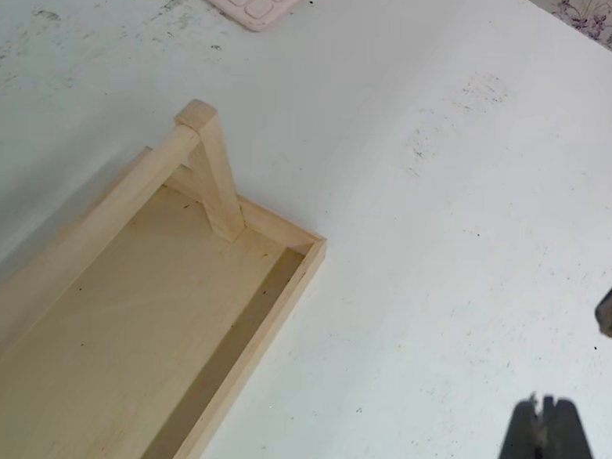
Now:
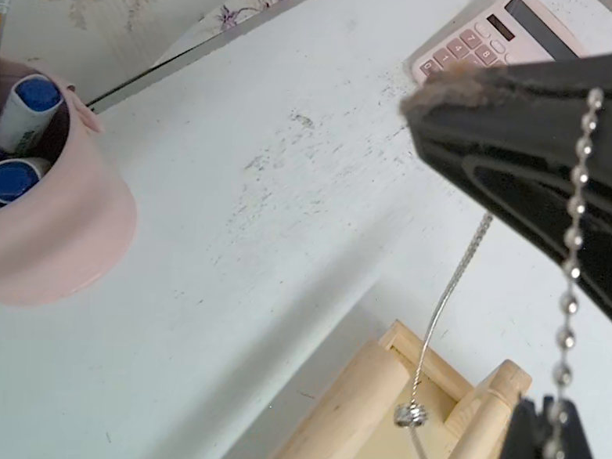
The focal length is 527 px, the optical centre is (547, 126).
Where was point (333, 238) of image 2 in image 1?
[88, 106]
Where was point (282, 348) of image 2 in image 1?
[39, 195]
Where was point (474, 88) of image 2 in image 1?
moved
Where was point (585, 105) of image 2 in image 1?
moved
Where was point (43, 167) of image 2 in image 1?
out of view
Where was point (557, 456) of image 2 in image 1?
on the gripper
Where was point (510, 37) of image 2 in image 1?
out of view
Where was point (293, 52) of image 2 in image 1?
out of view
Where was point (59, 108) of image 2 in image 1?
out of view
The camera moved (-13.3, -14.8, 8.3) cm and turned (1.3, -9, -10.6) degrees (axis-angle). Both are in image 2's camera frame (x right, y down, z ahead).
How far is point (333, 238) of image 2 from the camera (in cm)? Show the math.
Same point in image 1: (88, 106)
Lens distortion: small, but non-square pixels can throw off triangulation
Estimated depth ≈ 40.5 cm
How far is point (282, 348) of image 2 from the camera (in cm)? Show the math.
Same point in image 1: (39, 195)
Lens distortion: small, but non-square pixels can throw off triangulation
Estimated depth ≈ 35.9 cm
